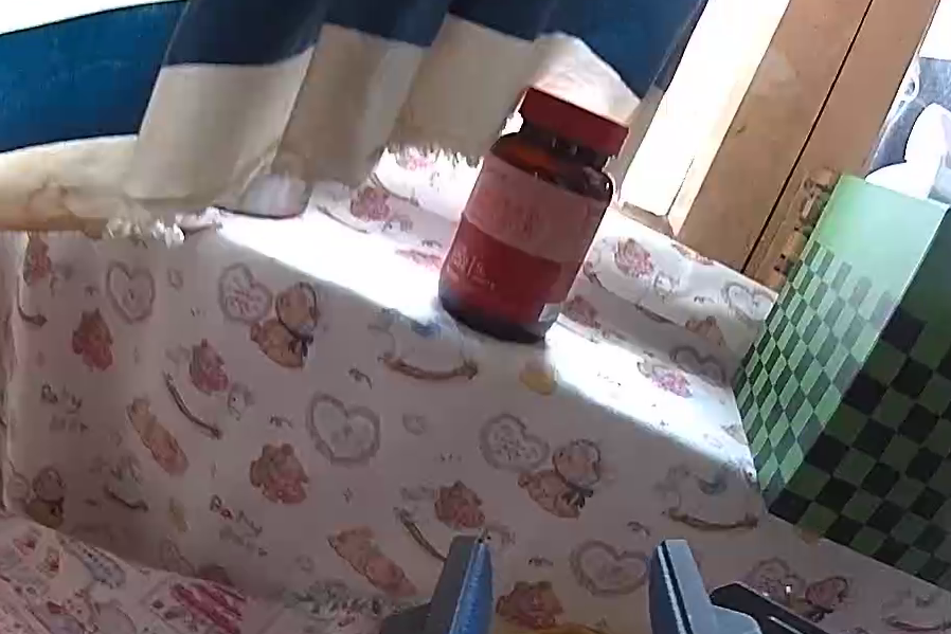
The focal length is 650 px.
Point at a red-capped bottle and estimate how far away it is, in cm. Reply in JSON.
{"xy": [541, 195], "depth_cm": 24.7}
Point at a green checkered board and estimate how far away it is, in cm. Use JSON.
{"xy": [887, 438], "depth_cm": 22.0}
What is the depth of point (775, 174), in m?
0.37
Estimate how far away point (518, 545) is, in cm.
28.3
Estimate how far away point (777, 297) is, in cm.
36.8
